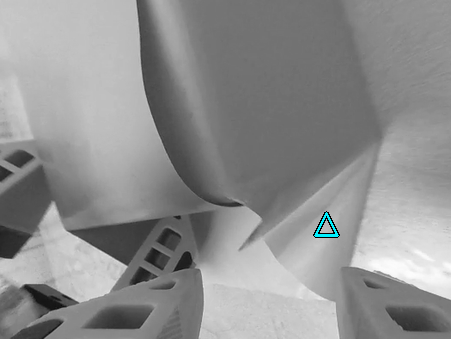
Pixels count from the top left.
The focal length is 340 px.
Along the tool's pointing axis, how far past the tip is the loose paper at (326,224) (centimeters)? 4.3 cm
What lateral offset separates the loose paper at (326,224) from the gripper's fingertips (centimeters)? Right 2.2 cm
